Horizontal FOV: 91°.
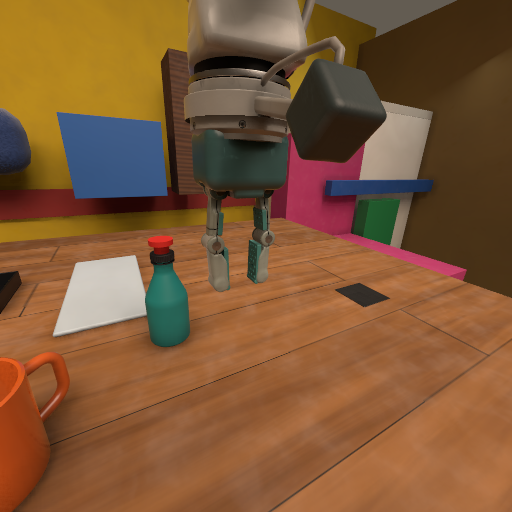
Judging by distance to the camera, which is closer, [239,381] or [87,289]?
[239,381]

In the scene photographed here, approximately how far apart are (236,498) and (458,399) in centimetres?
27.7

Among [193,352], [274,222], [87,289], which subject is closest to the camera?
[193,352]

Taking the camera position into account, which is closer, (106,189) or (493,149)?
(106,189)

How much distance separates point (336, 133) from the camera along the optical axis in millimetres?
84

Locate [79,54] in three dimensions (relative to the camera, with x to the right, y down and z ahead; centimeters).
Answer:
(-94.6, -108.0, 134.6)

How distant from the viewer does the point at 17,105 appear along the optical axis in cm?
129.8

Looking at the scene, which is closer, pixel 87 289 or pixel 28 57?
pixel 87 289

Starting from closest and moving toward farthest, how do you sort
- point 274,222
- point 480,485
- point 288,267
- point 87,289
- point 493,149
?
point 480,485 < point 87,289 < point 288,267 < point 274,222 < point 493,149

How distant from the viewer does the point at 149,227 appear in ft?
5.89

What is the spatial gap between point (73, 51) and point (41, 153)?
1.855 ft

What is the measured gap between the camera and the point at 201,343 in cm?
38.1

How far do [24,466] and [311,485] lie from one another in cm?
23.2

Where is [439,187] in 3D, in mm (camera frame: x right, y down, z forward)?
(1282, -479, 1755)

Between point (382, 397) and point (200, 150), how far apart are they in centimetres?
33.3

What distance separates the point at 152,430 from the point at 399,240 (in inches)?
86.45

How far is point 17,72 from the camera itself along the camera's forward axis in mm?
1261

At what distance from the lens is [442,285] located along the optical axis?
23.36 inches

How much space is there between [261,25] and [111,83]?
70.65 inches

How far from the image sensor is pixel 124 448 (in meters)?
0.24

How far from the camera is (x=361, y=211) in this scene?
155.9cm

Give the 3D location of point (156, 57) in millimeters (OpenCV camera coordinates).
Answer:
(-597, -1190, 1506)

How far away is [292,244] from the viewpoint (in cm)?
86.1
